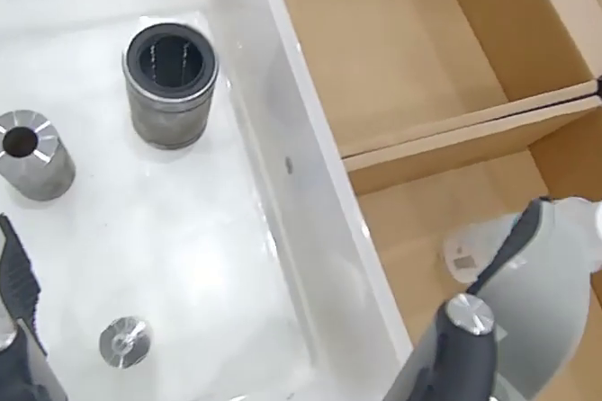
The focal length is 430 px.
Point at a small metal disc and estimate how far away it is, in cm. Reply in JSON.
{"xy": [126, 341], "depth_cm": 20.5}
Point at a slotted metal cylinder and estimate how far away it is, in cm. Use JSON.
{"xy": [27, 155], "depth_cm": 23.9}
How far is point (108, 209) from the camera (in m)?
0.274
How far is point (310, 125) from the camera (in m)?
0.205
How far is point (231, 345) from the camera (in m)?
0.262
